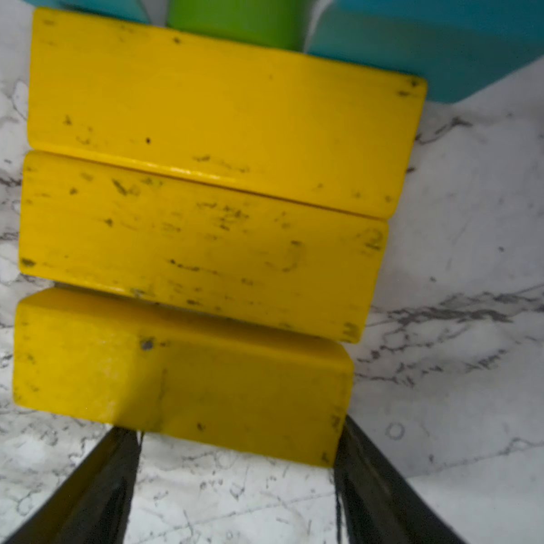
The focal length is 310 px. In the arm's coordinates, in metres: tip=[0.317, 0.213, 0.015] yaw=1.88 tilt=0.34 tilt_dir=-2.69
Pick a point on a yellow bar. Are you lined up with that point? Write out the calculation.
Yellow bar: pixel (279, 123)
Spot straight below the gripper: (239, 430)
Offset right in the picture ≈ 0.009 m
Offset up in the picture ≈ 0.083 m
Picture right, in the arm's axes = (cos(yaw), sin(yaw)) = (cos(1.88), sin(1.88)) = (-0.304, 0.953)
Picture up, in the arm's axes = (-sin(yaw), cos(yaw)) = (-0.953, -0.304)
Move = offset right × picture right + offset up × picture up = 0.009 × (-0.304, 0.953) + 0.083 × (-0.953, -0.304) = (-0.082, -0.017) m
Target = tip + move = (0.317, 0.213) + (-0.082, -0.017) = (0.235, 0.196) m
Distance to move = √((-0.082)² + (-0.017)²) = 0.084 m
Lined up (within 0.02 m)? 0.084 ≥ 0.02, so no
